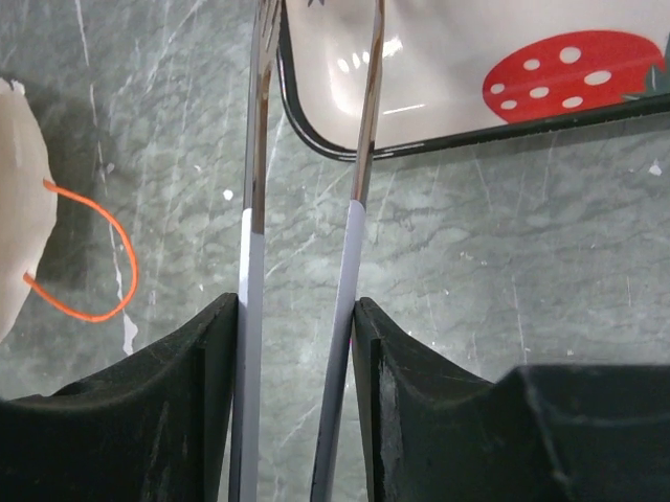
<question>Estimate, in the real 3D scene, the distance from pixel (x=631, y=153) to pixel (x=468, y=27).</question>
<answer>9.0 centimeters.</answer>
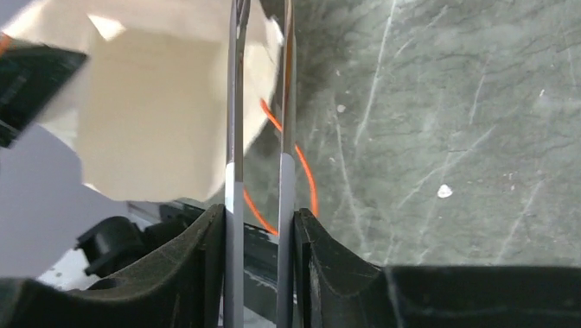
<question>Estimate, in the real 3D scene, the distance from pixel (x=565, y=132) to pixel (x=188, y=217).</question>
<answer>48.8 centimeters.</answer>
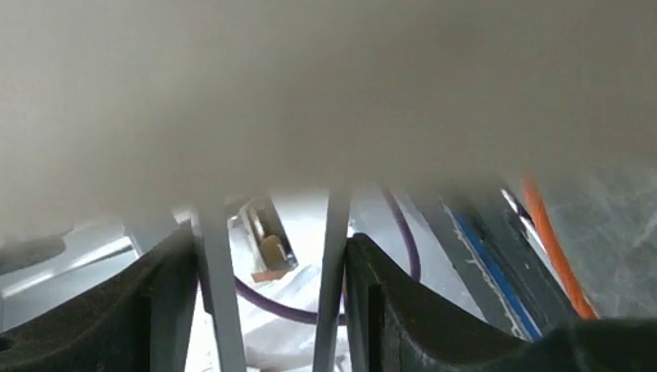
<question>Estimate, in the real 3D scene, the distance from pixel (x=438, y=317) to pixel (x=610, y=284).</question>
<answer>12.1 centimeters.</answer>
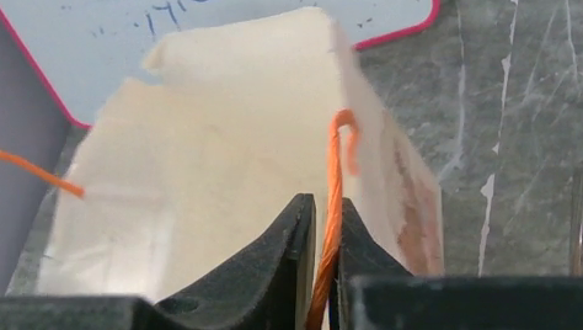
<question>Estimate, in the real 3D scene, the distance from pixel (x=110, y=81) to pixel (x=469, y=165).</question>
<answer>37.9 centimeters.</answer>
